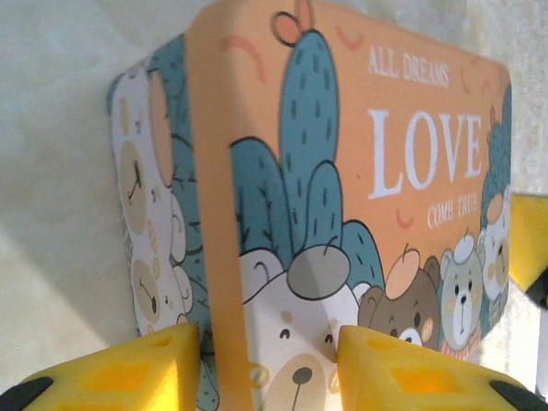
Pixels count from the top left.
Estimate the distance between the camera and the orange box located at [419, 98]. The orange box located at [419, 98] appears at a camera distance of 116 mm.
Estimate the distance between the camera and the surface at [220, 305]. The surface at [220, 305] appears at a camera distance of 81 mm.
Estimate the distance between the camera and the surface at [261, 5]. The surface at [261, 5] appears at a camera distance of 71 mm.
